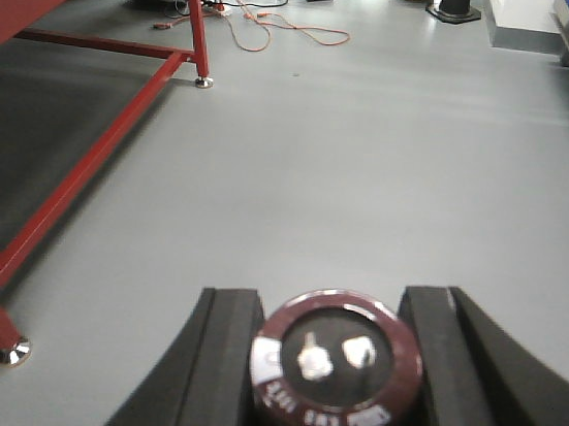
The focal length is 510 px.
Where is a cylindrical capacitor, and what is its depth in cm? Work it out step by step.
Location: (336, 365)
Edge pixels: (251, 370), (421, 370)
Size in the image = 421 − 251 = 170 px
Physical size ≈ 3.3 cm
Depth = focal length × physical size / size in the image = 510 × 3.3 / 170 = 9.9 cm
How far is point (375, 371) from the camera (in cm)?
10.0
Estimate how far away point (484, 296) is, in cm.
145.7
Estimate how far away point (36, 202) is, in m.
1.636
